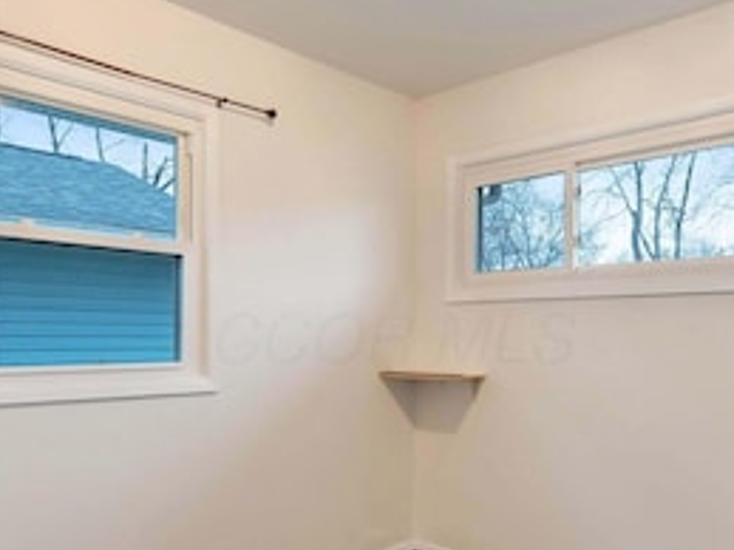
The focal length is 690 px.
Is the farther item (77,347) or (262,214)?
(262,214)

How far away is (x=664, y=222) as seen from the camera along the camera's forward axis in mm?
2847

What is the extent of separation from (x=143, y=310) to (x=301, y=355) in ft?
2.46

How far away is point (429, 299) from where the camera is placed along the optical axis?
12.0 ft

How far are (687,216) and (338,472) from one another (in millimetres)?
1919

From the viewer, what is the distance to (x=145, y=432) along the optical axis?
8.43ft

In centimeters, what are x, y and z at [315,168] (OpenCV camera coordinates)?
(-22, -47, 326)

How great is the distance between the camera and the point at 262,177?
304 cm

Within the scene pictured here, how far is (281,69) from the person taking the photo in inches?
124

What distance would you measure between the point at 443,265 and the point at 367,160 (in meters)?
0.66

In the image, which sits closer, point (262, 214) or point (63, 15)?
point (63, 15)

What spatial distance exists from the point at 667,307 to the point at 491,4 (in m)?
1.37

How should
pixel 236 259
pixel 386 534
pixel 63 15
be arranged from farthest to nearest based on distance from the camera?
1. pixel 386 534
2. pixel 236 259
3. pixel 63 15

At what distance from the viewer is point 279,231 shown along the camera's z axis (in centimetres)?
309

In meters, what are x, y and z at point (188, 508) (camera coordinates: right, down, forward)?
(-0.69, 0.93, 2.67)

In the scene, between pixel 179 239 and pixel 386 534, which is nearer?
pixel 179 239

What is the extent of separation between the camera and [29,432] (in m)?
2.28

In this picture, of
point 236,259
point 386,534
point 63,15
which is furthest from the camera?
point 386,534

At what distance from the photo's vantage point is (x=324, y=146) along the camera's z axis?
331cm

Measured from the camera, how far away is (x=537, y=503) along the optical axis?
10.1 ft

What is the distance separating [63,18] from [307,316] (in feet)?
4.84

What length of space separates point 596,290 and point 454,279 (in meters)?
0.80

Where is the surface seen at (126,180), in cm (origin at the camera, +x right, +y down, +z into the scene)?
(-89, -34, 267)
